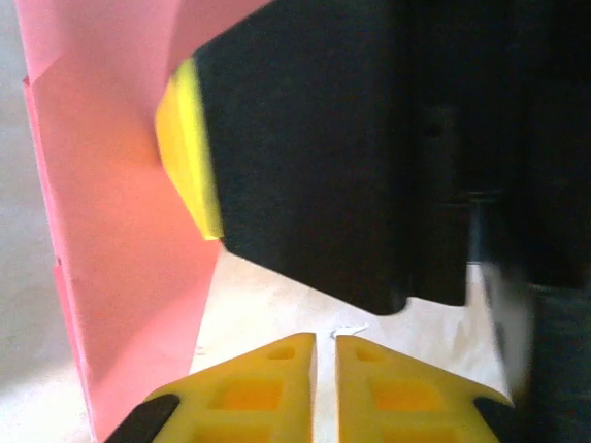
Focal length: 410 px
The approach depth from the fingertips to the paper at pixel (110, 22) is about 34 mm.
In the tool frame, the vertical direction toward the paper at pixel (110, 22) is up.
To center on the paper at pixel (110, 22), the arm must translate left.
